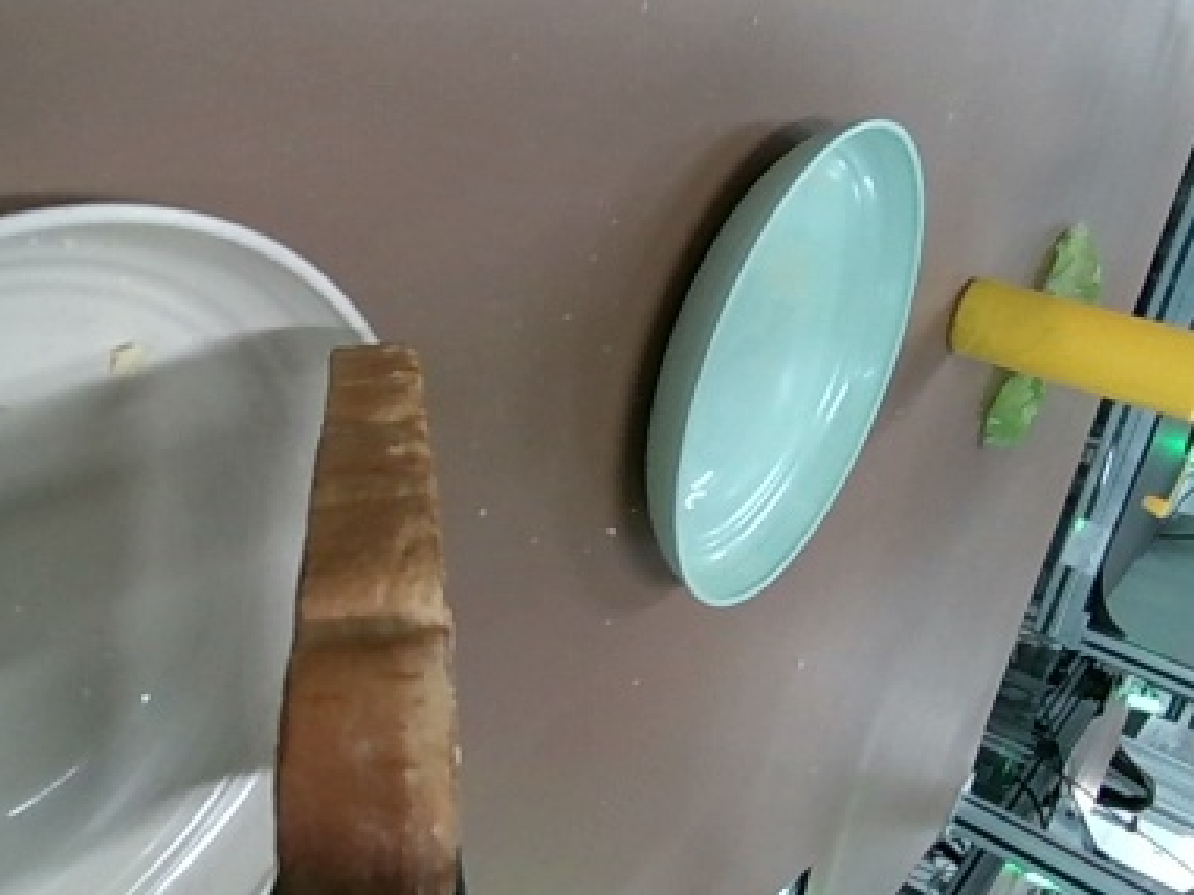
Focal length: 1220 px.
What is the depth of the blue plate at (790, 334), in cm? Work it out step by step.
Physical size ≈ 19.6 cm
Opposite edges: (693, 591), (868, 123)
Size in pixels = √((868 − 693)² + (591 − 123)²) = 500 px
Depth = focal length × physical size ÷ size in pixels = 1220 × 19.6 ÷ 500 = 47.8 cm
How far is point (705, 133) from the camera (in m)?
0.41
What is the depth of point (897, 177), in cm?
50.5
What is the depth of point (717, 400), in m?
0.48
